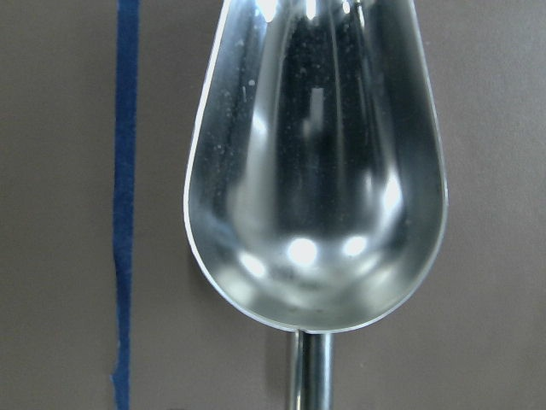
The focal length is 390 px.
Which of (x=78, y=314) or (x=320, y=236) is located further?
(x=78, y=314)

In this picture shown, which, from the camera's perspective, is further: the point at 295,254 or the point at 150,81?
the point at 150,81

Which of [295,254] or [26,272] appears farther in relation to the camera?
[26,272]

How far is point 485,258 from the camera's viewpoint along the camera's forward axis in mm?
196

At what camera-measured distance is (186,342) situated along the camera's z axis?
20.0 centimetres

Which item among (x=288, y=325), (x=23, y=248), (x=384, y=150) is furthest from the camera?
(x=23, y=248)

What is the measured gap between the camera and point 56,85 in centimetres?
18.2

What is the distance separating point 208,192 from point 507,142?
0.143 metres

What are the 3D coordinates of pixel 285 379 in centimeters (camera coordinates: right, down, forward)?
(0.6, 9.1, 20.3)

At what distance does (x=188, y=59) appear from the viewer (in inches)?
7.12

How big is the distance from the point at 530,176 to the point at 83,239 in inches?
8.63

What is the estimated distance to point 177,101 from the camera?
0.183 m

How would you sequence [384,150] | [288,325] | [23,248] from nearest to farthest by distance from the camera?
[288,325] → [384,150] → [23,248]

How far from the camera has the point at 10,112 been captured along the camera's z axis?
183mm

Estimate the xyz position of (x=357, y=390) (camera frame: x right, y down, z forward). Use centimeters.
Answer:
(4.4, 9.7, 20.5)

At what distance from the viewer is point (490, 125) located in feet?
0.614

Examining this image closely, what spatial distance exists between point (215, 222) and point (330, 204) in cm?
4.8

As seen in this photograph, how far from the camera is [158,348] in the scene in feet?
0.657

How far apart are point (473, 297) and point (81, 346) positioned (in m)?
0.200

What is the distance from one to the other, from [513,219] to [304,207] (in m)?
0.109

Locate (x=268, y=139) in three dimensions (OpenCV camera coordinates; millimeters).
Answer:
(-2, -27, 165)

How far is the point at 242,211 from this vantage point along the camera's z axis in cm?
16.0

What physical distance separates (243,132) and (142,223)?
0.070 metres
